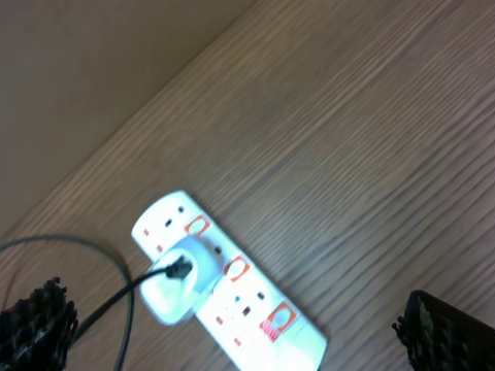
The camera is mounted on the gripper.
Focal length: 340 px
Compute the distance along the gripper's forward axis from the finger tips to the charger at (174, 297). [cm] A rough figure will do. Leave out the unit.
13
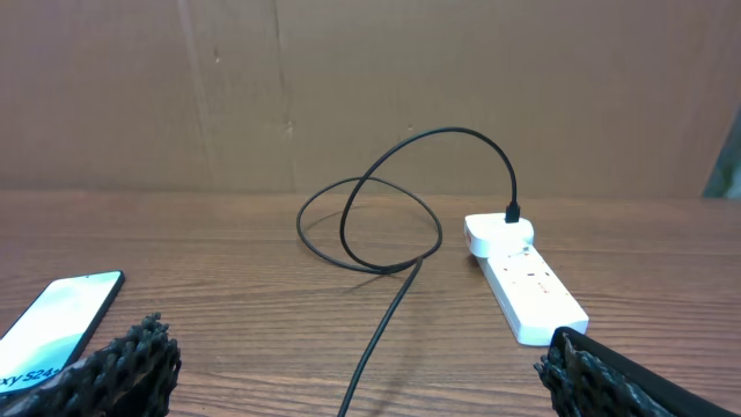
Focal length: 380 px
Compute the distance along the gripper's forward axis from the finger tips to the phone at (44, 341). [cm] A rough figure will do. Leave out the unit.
18
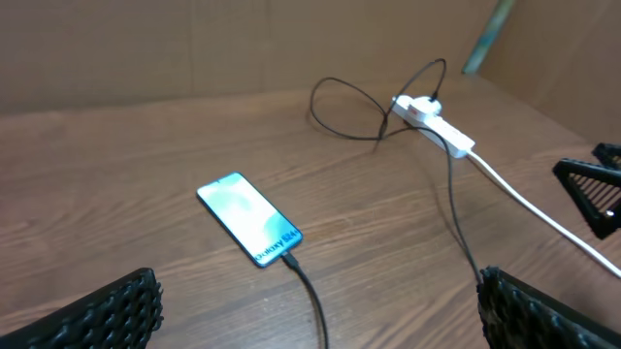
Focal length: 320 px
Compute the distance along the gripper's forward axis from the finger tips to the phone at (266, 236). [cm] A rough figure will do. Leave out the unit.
27
